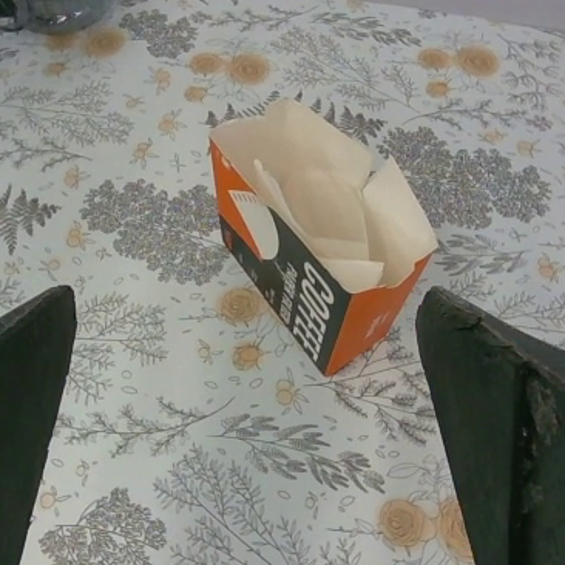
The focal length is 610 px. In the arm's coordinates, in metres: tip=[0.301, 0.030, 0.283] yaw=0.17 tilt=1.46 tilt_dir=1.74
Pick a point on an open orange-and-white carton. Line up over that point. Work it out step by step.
Open orange-and-white carton: pixel (304, 294)
Where the gripper would land: (250, 494)
Offset right in the picture ≈ 0.034 m
Offset up in the picture ≈ 0.100 m
Picture right, in the arm's axes = (cos(yaw), sin(yaw)) = (cos(0.17), sin(0.17)) = (0.986, 0.169)
Picture up, in the arm's axes = (-sin(yaw), cos(yaw)) = (-0.169, 0.986)
Move = offset right × picture right + offset up × picture up = 0.034 × (0.986, 0.169) + 0.100 × (-0.169, 0.986) = (0.017, 0.104) m
Goal = tip + move = (0.301, 0.030) + (0.017, 0.104) = (0.318, 0.134) m
Length of the move = √(0.017² + 0.104²) = 0.105 m
Lined up already (within 0.02 m)? 0.105 ≥ 0.02, so no
